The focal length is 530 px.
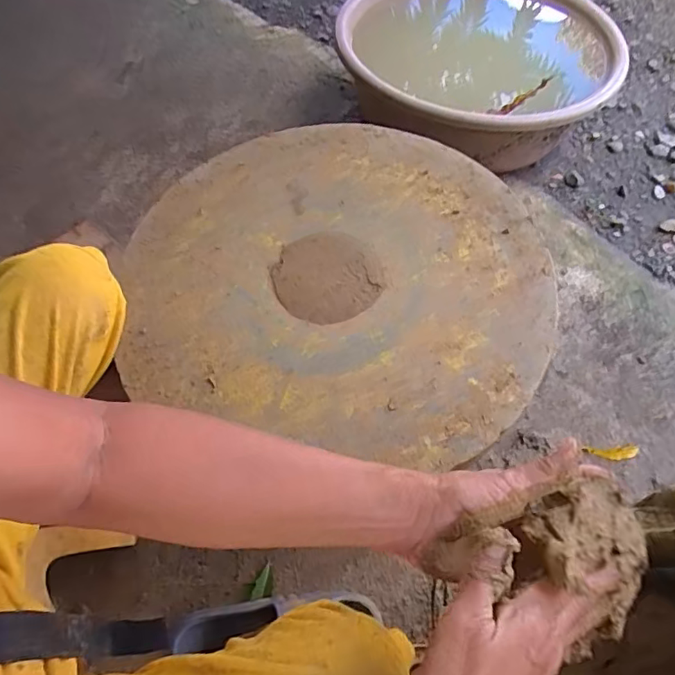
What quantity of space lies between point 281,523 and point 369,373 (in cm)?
21.8

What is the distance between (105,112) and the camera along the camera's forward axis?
1332mm

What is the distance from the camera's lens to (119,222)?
1.077 meters

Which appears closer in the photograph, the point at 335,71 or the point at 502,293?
the point at 502,293

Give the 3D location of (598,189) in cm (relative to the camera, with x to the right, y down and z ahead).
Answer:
(56.1, -31.8, 113.3)

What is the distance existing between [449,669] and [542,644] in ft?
0.174

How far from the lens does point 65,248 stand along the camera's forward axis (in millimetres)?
494

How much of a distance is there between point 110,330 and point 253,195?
0.233m

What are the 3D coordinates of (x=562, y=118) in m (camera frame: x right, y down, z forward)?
(0.418, -0.407, 0.980)

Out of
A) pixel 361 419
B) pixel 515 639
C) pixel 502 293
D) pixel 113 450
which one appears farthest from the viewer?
pixel 502 293

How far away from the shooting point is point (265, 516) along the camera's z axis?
0.323 metres

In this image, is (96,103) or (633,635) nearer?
(633,635)

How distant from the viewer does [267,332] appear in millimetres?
541

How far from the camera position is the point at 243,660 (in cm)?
35.5

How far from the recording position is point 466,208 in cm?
61.1

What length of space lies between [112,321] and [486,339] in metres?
0.371

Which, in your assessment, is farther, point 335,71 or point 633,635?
point 335,71

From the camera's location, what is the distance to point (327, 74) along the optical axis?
1.323 metres

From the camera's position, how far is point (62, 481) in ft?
0.923

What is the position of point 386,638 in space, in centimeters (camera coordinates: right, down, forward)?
(3.3, 20.5, 35.9)

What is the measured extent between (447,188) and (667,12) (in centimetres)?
131.9

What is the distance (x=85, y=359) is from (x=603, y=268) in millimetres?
922

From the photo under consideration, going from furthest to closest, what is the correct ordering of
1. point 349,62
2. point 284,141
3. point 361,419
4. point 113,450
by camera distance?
1. point 349,62
2. point 284,141
3. point 361,419
4. point 113,450
